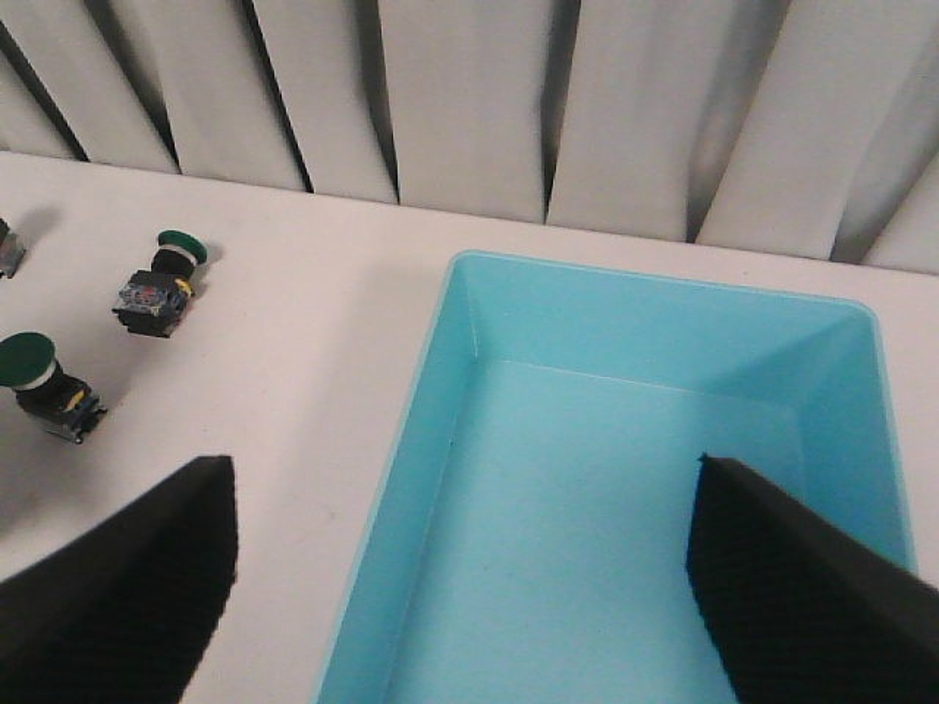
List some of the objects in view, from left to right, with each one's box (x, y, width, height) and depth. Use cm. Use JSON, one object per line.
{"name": "gray curtain", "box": [0, 0, 939, 274], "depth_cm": 45.6}
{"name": "light blue plastic bin", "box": [317, 254, 594, 450], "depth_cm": 43.0}

